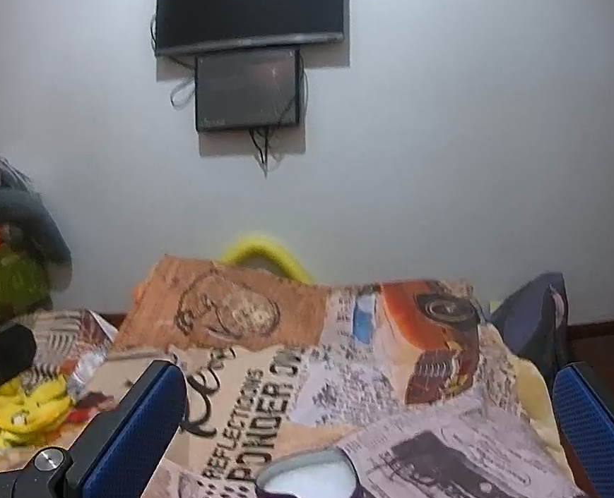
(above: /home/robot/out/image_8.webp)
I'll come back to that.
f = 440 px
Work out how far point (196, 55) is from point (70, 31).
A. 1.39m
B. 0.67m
B
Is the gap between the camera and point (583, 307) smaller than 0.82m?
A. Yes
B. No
B
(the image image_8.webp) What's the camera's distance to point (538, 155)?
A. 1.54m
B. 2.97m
A
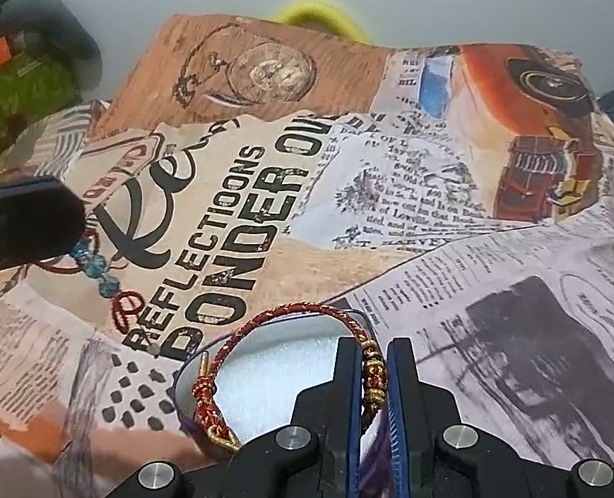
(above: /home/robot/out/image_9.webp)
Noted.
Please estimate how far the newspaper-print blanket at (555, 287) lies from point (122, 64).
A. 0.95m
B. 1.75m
B
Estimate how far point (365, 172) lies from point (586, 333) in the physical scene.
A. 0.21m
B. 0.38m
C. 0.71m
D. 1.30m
A
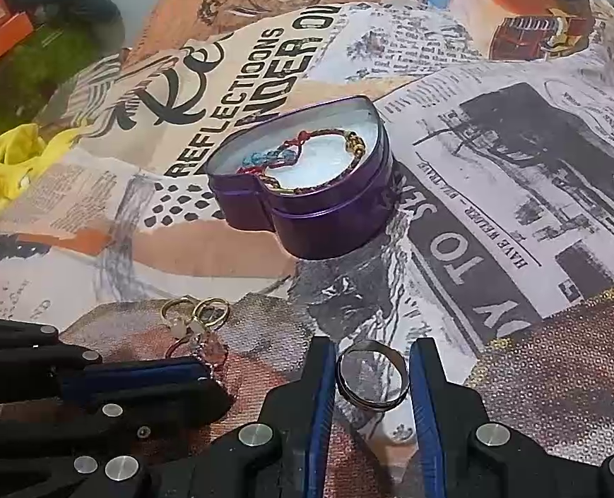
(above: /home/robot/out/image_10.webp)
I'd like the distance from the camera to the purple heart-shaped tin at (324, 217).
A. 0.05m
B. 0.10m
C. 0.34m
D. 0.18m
D
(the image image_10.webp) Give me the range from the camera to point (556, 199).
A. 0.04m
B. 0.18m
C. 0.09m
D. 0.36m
B
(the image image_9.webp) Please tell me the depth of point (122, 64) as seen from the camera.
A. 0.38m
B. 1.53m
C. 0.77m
B
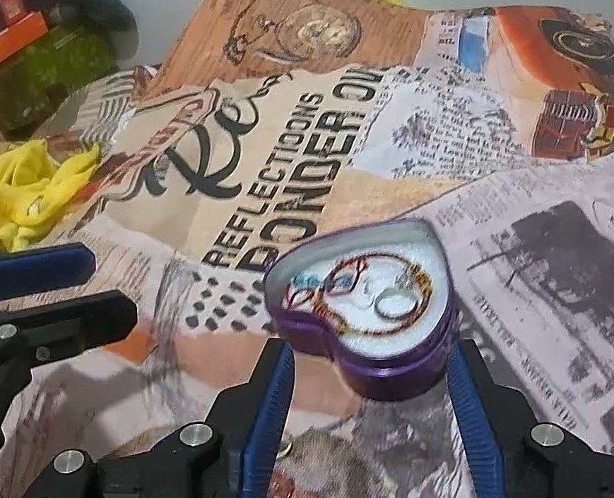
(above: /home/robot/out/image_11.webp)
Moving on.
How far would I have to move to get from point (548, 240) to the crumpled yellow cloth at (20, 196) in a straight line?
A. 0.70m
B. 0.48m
A
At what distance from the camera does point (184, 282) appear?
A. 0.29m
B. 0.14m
A
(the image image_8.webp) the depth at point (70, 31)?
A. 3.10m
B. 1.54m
B
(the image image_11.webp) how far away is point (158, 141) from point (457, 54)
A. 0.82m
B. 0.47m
B
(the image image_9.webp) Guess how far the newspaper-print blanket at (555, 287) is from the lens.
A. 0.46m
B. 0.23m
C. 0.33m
B
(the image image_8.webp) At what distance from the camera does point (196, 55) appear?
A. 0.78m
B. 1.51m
B
